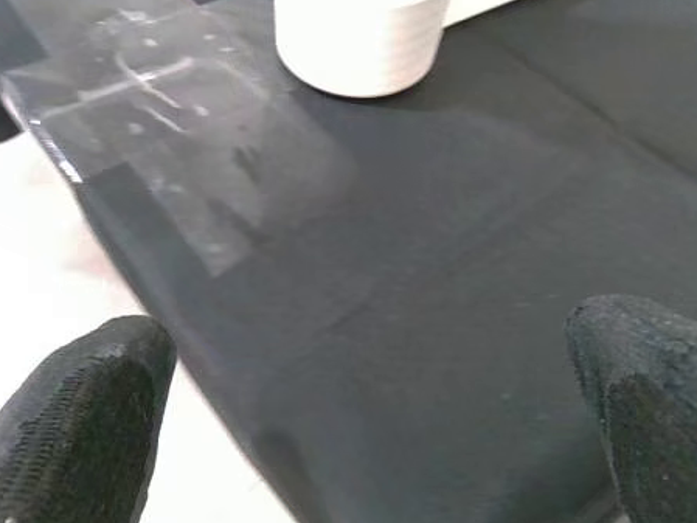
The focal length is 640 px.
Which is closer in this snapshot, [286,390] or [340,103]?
[286,390]

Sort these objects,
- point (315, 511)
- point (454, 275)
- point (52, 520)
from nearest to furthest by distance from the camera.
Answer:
1. point (52, 520)
2. point (315, 511)
3. point (454, 275)

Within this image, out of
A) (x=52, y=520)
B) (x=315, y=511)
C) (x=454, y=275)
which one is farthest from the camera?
(x=454, y=275)

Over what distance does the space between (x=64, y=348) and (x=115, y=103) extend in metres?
0.208

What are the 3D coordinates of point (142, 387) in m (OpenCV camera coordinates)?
(-0.028, 0.017, 0.086)

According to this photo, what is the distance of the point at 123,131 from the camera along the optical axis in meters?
0.257

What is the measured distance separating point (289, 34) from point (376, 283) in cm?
11.9

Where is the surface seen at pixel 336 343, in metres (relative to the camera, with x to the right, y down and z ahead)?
(-0.004, 0.026, 0.203)

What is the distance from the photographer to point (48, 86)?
27.2cm

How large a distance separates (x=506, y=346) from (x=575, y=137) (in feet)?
0.354

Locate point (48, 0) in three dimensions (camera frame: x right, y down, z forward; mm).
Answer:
(-147, -128, 307)

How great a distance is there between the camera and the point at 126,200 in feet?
0.773

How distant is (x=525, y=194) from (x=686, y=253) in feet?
0.200

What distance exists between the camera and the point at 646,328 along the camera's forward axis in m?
0.084

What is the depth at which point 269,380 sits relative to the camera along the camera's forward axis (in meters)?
0.195

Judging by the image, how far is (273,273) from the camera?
0.218 meters

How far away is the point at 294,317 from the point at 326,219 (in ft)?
0.141

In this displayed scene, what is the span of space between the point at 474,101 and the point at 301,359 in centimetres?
14.3

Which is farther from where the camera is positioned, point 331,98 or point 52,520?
point 331,98

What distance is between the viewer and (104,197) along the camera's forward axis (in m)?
0.236

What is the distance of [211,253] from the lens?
223 mm

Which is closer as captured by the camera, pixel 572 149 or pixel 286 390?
pixel 286 390

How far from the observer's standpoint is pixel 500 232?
23.3cm
